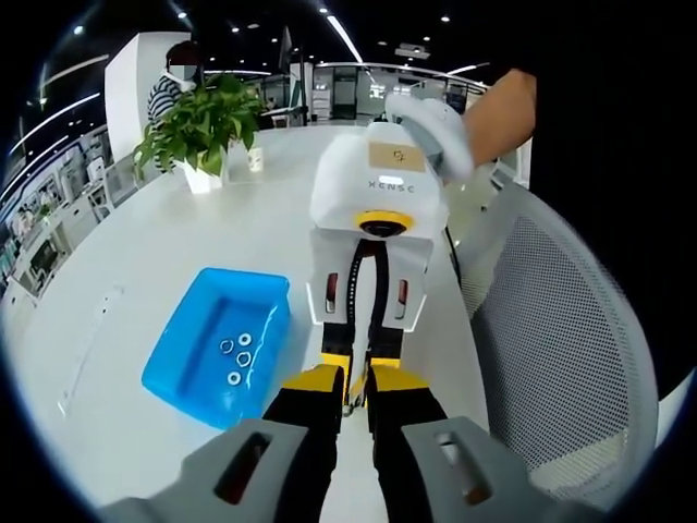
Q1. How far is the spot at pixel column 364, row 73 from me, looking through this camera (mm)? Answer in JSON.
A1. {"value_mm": 4311}

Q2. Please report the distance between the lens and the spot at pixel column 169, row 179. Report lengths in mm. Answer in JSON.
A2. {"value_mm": 718}

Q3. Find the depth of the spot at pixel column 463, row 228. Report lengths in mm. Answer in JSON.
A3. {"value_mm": 1910}

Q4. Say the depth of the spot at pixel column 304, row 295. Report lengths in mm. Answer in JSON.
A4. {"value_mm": 289}

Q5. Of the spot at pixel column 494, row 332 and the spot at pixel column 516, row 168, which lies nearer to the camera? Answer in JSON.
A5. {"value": "spot at pixel column 494, row 332"}

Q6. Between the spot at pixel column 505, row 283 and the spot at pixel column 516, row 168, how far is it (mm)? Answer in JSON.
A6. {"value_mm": 1846}

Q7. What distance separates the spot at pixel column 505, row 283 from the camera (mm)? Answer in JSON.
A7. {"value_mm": 254}

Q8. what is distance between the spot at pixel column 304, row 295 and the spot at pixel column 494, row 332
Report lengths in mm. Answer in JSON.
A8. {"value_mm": 254}

